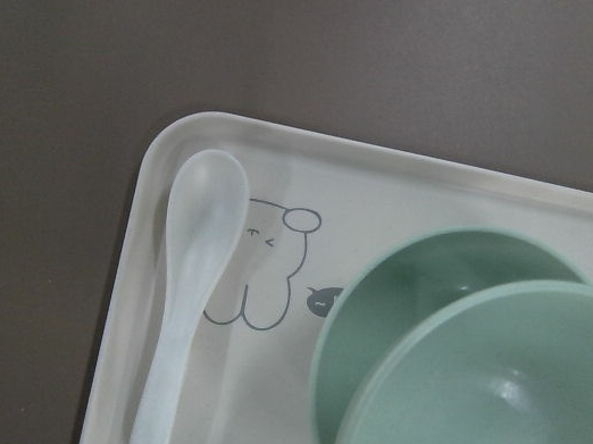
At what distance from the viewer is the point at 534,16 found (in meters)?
0.294

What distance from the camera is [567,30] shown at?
0.971 ft

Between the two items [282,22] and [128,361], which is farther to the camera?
[282,22]

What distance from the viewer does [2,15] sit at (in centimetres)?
25.7

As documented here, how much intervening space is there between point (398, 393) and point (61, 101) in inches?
7.99

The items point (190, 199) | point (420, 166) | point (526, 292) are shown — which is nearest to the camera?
point (526, 292)

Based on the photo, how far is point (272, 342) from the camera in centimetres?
25.3

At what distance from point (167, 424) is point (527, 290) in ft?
0.518

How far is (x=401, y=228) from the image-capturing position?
10.55 inches

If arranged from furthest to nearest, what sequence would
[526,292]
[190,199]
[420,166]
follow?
1. [420,166]
2. [190,199]
3. [526,292]

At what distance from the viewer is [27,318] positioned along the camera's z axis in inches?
9.53

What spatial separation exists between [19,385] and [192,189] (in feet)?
0.390

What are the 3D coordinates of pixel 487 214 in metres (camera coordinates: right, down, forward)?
(0.100, -0.004, 0.276)

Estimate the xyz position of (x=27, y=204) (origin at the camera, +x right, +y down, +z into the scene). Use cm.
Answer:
(-12.6, -0.8, 24.8)

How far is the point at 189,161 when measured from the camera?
0.237m

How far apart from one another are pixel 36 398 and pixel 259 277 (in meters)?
0.115

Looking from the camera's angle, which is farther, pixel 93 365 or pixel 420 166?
pixel 420 166

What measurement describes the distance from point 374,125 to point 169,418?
6.79 inches

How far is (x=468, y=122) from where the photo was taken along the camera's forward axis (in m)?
0.282

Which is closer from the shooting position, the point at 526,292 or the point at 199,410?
the point at 526,292

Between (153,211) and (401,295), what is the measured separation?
12.3 cm

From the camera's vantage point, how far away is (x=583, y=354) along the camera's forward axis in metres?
0.190

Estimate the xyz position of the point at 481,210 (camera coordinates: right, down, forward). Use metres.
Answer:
(0.096, -0.006, 0.275)
